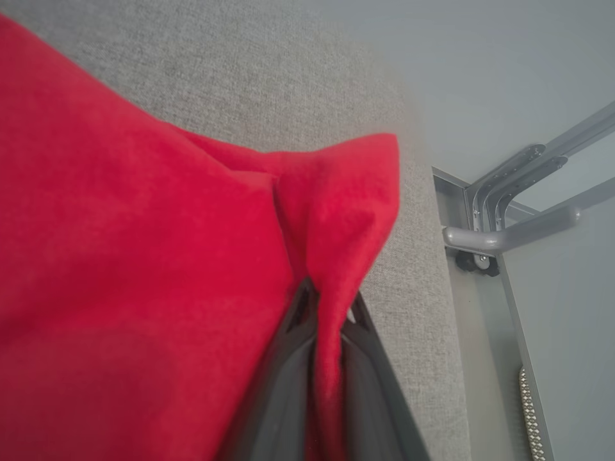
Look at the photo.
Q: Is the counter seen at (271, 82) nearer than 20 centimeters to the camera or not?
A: yes
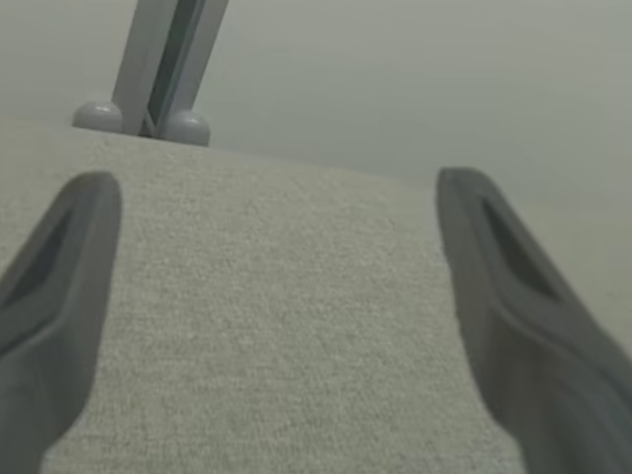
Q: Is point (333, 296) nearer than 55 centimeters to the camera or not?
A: yes
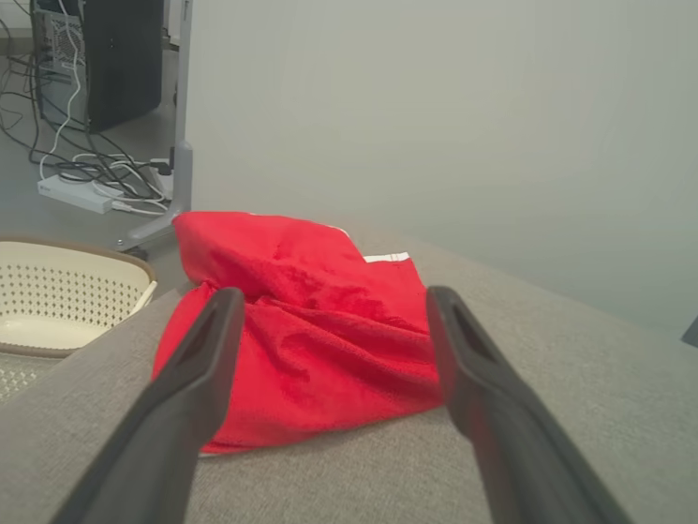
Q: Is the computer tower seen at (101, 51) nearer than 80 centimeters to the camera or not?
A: no
